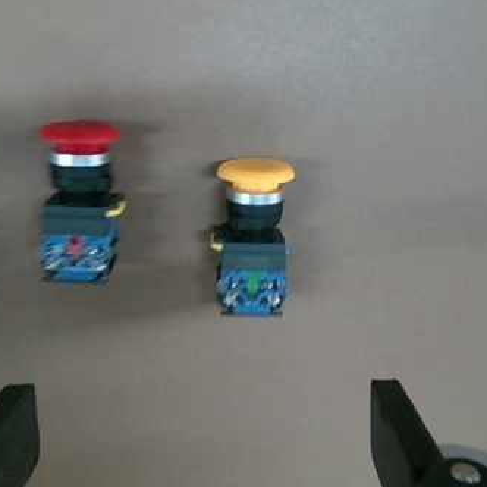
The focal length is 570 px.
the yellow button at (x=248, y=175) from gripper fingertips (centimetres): 13.8
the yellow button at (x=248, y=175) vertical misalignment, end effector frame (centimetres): up by 5.1
